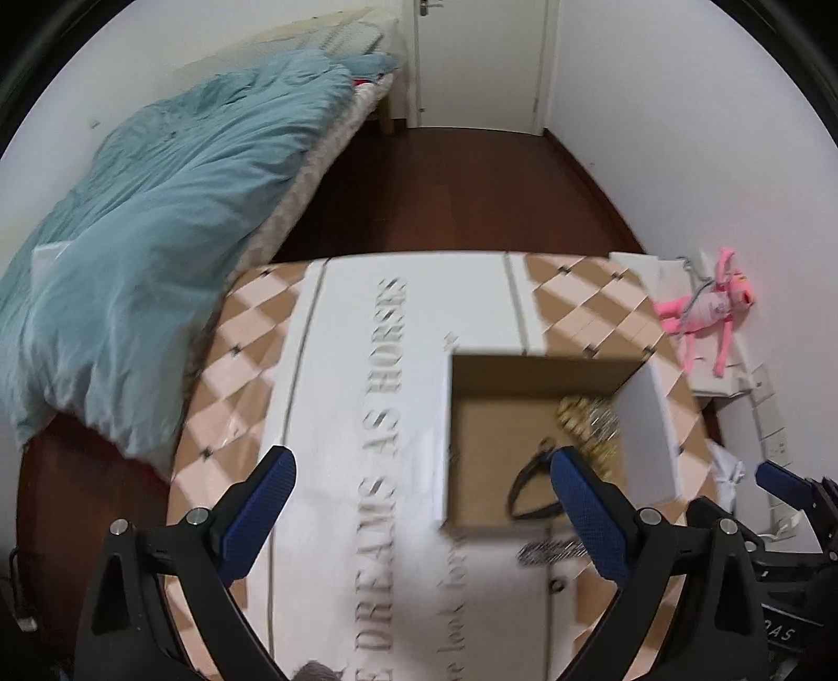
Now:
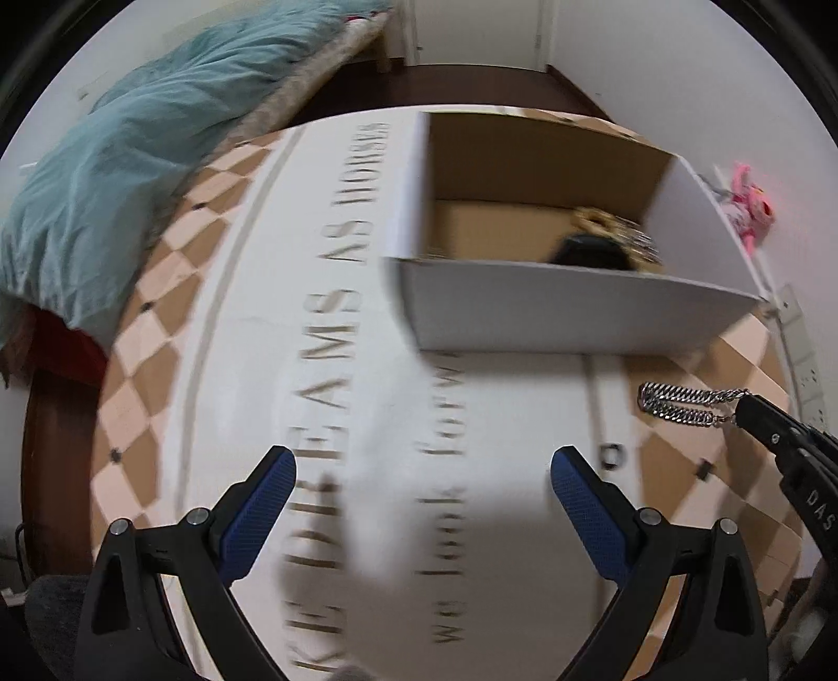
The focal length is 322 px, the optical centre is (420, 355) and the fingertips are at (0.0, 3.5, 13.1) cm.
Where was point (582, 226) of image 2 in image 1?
[562, 421]
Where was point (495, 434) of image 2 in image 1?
[484, 575]
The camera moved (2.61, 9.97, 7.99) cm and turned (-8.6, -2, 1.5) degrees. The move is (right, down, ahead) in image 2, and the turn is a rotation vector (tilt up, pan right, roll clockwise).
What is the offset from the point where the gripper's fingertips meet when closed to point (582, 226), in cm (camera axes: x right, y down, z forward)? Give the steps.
Same point in image 1: (562, 421)
Lens distortion: too large to triangulate
Depth: about 18.7 cm
Right of the camera: about 11.0 cm
Down from the camera: about -8.8 cm
Offset = (right, down, depth) - fingertips = (11.0, -8.8, 18.7) - (0.0, 3.5, 13.1) = (11.0, -12.3, 5.6) cm
If I closed now, would that point be between the fingertips? no
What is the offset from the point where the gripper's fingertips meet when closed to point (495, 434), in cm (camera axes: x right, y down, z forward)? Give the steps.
Same point in image 1: (484, 575)
Lens distortion: too large to triangulate
Depth: about 14.5 cm
Right of the camera: about 3.5 cm
Down from the camera: about 3.7 cm
Offset = (right, down, depth) - fingertips = (3.5, 3.7, 14.5) - (0.0, 3.5, 13.1) = (3.5, 0.2, 1.4) cm
If I closed now, would that point be between the fingertips? maybe
